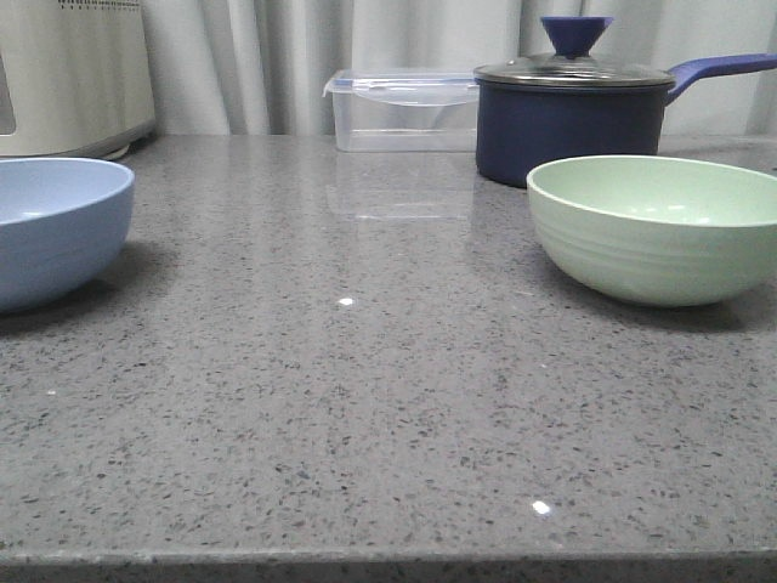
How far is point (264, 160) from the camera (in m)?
0.77
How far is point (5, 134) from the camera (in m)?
0.49
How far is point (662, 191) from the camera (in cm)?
36.6
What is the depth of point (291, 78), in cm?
76.5
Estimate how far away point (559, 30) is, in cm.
50.3
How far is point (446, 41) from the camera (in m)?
0.75
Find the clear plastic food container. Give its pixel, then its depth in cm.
(415, 111), 81.6 cm
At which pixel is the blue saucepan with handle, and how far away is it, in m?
(555, 105), 0.473 m
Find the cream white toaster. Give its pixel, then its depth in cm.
(79, 73), 52.2 cm
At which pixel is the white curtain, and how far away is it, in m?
(223, 67), 0.789 m
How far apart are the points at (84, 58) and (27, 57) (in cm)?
5.7
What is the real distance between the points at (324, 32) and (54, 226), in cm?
57.7
